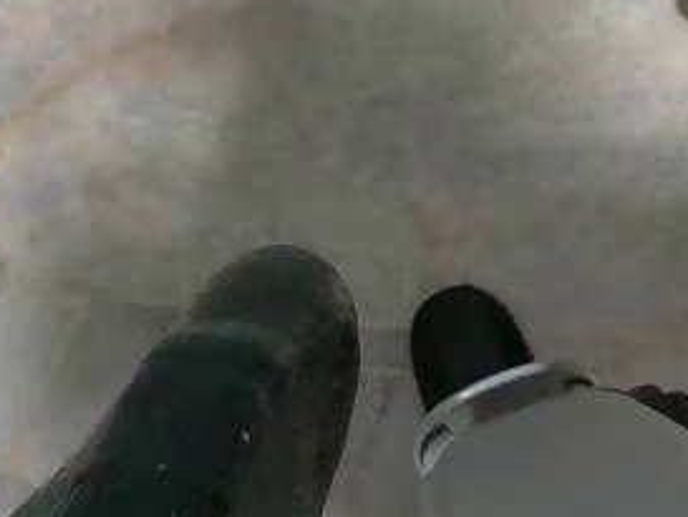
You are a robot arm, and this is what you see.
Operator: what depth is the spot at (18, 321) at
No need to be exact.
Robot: About 0.66 meters from the camera.
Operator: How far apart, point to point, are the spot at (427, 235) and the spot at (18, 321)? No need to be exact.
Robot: It comes to 0.25 meters.
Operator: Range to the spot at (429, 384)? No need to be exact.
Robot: 0.61 meters, roughly.
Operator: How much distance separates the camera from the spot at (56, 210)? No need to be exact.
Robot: Approximately 0.65 meters.
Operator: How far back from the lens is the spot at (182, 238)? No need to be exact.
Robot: The depth is 0.64 meters.
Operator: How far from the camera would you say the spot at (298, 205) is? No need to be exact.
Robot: 0.63 meters, roughly.
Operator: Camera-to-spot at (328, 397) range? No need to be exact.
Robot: The depth is 0.09 meters.
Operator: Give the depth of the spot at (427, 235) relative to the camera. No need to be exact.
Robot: Around 0.62 meters.
